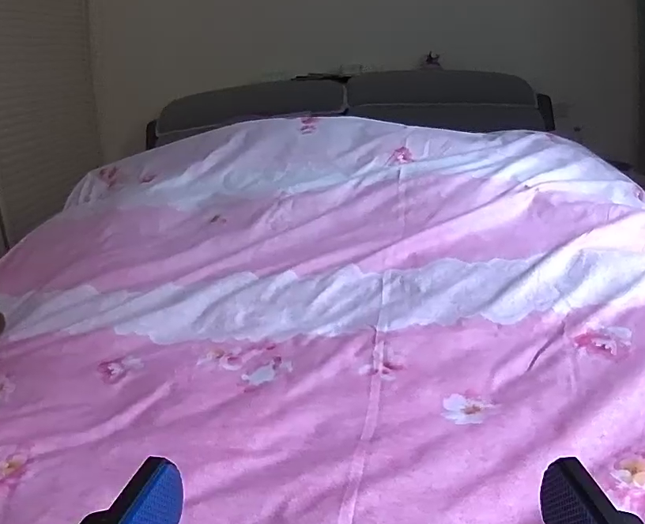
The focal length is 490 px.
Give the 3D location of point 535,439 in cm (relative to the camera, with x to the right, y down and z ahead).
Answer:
(19.8, 16.2, 40.0)

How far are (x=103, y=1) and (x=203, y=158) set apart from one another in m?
1.978

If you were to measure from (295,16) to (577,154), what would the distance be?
69.68 inches

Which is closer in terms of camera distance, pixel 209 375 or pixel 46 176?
pixel 209 375

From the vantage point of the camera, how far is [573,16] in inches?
83.55

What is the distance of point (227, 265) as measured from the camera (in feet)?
2.548

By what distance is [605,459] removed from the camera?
0.357 metres

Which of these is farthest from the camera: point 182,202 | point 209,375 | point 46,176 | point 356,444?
point 46,176

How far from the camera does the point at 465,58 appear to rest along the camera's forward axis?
2.270 metres

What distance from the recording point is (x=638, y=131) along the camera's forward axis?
2.194 metres

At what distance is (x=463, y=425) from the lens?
427mm

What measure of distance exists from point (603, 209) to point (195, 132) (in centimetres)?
180.5

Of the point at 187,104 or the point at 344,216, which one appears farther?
the point at 187,104

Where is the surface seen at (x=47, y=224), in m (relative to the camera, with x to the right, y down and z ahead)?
(-0.671, -0.109, 1.050)

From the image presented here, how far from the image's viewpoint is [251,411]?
0.485 metres

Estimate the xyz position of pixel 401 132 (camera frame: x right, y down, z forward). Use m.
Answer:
(0.178, -0.301, 1.085)

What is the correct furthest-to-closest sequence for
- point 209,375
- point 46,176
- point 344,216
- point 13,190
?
point 46,176
point 13,190
point 344,216
point 209,375

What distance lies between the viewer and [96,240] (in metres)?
0.923

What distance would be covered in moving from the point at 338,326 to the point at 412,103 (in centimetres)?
175.3

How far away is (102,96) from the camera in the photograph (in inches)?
96.49

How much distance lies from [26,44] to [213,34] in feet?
3.188

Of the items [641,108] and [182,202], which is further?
[641,108]

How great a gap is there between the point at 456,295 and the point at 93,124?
252.0 cm
